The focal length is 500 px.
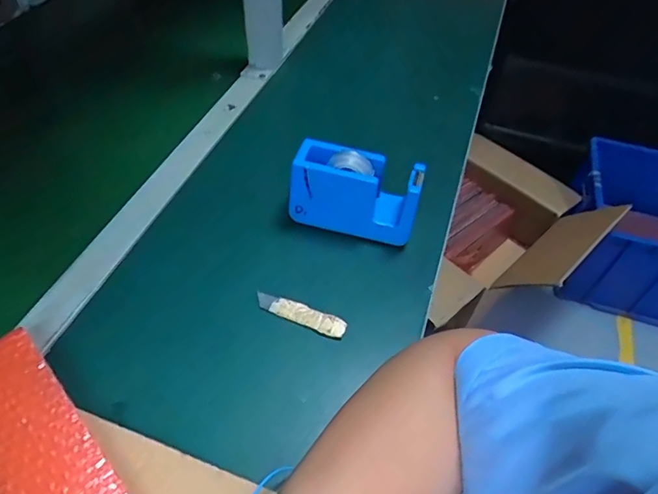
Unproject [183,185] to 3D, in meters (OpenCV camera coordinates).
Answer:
(-0.168, -0.071, 0.573)

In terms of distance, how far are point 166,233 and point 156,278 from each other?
0.199ft

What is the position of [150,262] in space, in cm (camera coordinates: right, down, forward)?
(-17.7, 1.5, 49.2)

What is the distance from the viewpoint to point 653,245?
120.2cm

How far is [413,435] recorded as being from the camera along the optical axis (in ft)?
1.16

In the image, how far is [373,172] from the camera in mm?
494

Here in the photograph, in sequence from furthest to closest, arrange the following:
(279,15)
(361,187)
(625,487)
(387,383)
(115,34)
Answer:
(115,34) → (279,15) → (361,187) → (387,383) → (625,487)

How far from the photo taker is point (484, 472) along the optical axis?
0.31 metres

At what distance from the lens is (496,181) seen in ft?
4.58

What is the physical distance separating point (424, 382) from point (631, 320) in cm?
133.2

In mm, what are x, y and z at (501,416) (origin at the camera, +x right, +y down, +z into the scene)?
(104, 102, 300)

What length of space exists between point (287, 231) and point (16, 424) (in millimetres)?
286

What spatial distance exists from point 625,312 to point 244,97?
1262 mm

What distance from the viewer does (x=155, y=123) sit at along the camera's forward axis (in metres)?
0.76

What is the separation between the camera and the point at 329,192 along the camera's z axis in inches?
19.61

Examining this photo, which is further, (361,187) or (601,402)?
(361,187)

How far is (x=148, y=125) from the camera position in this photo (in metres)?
0.76

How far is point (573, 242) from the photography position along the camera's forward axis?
1.24 meters

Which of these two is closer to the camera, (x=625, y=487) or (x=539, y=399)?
(x=625, y=487)

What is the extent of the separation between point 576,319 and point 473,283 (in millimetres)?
577

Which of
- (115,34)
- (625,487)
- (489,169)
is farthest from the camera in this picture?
(489,169)

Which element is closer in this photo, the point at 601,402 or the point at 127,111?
the point at 601,402
